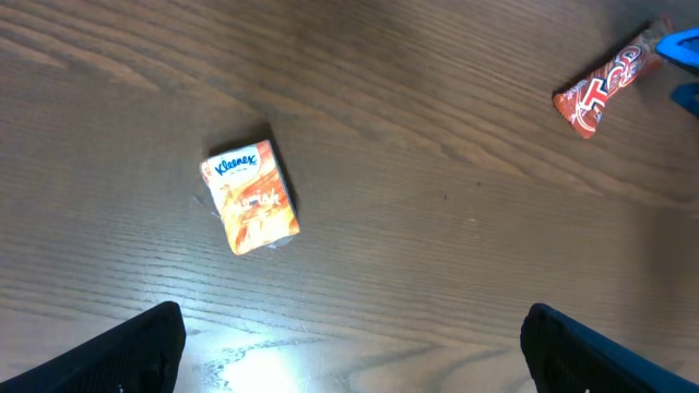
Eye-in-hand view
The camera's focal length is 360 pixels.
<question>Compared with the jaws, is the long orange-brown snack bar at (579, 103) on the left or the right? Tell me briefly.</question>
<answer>My answer: right.</answer>
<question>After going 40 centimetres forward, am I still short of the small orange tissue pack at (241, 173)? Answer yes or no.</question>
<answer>No</answer>
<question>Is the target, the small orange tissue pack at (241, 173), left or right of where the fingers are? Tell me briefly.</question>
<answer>Left, that's it.</answer>
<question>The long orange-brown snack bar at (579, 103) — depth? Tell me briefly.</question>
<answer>Approximately 35.0 centimetres.</answer>
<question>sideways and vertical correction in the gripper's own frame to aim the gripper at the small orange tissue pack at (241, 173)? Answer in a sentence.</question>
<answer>It's 7.9 centimetres to the left and 2.5 centimetres down.</answer>
